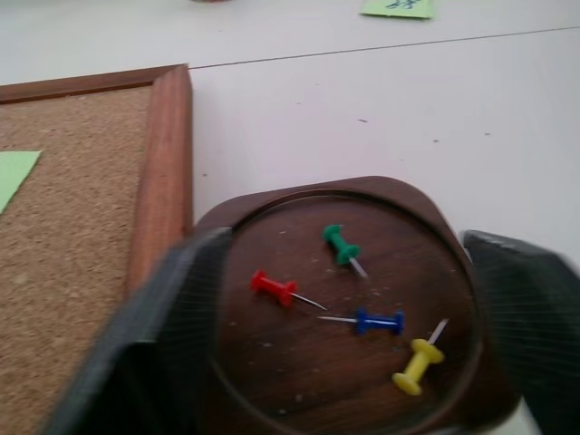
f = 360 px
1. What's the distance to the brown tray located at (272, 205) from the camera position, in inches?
5.5 in
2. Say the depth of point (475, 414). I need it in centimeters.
8.2 cm
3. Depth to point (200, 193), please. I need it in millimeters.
158 mm
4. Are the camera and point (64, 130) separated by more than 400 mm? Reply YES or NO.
NO
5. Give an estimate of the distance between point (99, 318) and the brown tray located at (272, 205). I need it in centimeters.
7.0 cm
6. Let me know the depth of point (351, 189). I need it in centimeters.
14.3 cm
